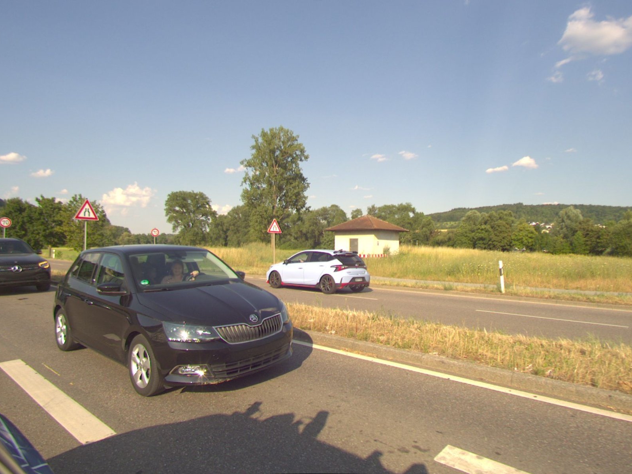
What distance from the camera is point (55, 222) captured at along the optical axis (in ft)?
189

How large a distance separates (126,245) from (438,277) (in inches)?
791

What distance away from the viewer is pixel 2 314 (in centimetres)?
847

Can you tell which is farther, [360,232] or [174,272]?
[360,232]

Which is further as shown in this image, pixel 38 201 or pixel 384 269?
pixel 38 201

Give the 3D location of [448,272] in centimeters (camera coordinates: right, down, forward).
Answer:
(769, 200, 2265)

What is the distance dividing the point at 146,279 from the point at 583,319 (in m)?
8.75

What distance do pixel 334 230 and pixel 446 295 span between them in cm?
2677

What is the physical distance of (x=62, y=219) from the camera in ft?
190

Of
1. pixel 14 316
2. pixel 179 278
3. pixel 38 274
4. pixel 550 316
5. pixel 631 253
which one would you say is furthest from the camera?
pixel 631 253

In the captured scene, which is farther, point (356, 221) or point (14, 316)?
point (356, 221)

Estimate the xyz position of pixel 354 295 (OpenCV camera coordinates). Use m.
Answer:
(1.20, 1.74, 12.00)

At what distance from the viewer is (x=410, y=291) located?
14.6 m

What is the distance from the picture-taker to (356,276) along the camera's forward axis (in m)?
11.9

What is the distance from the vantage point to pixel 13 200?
7750cm

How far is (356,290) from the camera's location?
11935 mm

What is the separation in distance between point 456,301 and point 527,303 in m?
2.04

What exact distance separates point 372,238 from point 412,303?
1065 inches

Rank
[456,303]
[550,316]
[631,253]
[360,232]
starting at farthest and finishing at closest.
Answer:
1. [631,253]
2. [360,232]
3. [456,303]
4. [550,316]

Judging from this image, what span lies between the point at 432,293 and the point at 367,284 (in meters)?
3.57

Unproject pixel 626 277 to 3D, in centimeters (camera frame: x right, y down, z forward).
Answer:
(1391, 177, 1746)

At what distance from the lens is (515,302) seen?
1188cm

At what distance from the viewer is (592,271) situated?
63.7 ft
